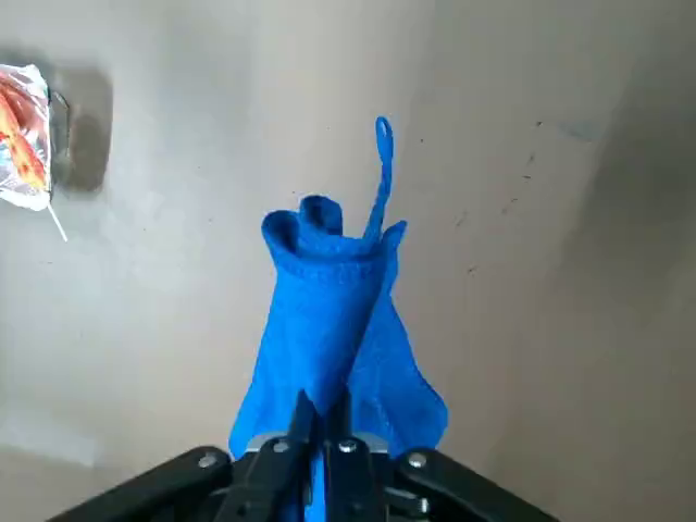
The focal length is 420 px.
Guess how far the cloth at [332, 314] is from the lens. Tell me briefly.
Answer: Approximately 14.9cm.
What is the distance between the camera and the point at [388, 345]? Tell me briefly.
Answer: Maybe 16.2cm.
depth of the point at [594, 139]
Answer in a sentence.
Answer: I'd estimate 43.5cm.
